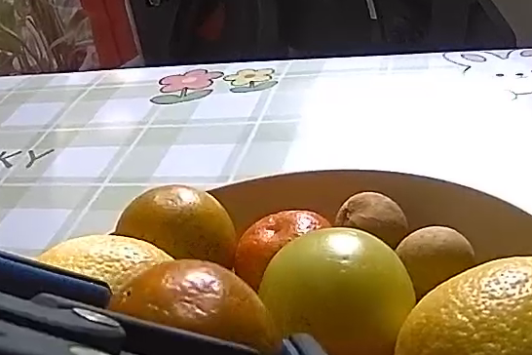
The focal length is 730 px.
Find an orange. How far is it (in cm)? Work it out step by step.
Pixel: (185, 222)
Endpoints: (133, 200), (235, 244)
Apparent size = √((235 - 133)² + (244 - 200)²) = 111 px
Real size ≈ 3.8 cm
Depth = focal length · real size / apparent size = 730 · 3.8 / 111 = 25.0 cm
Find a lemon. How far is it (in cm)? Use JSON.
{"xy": [109, 258], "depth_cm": 20.1}
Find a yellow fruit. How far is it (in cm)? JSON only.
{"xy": [515, 324], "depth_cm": 14.8}
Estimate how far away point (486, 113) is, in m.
0.343
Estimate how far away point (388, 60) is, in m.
0.424
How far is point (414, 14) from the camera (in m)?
0.996
